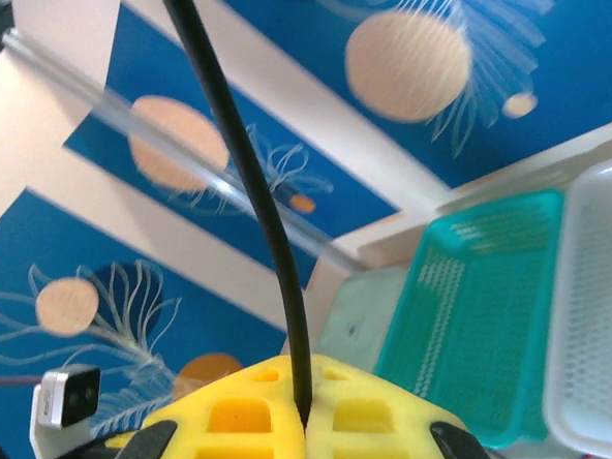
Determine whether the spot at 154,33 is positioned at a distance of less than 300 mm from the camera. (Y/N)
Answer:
N
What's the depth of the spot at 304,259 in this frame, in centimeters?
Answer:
101.7
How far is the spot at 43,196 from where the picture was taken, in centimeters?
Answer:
76.0
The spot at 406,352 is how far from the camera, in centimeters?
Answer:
67.5
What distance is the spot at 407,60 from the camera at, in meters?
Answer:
0.543
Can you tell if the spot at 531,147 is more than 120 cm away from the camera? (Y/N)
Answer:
N
